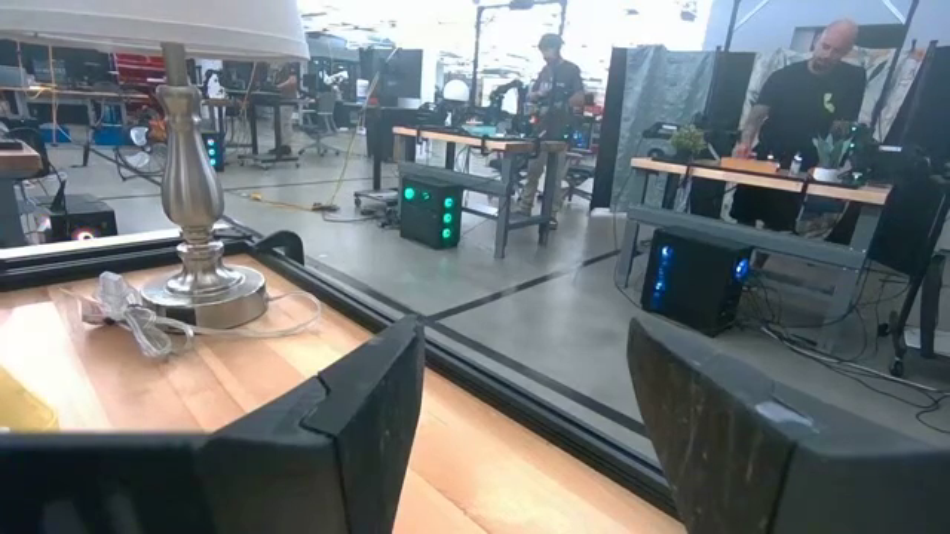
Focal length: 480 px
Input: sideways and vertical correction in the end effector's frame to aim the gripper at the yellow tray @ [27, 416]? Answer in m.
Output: 0.350 m to the left, 0.174 m down
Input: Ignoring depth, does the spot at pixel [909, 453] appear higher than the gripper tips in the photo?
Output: no
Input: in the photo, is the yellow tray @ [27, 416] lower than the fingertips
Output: yes
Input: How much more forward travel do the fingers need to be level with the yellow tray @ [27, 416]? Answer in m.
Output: 0.200 m
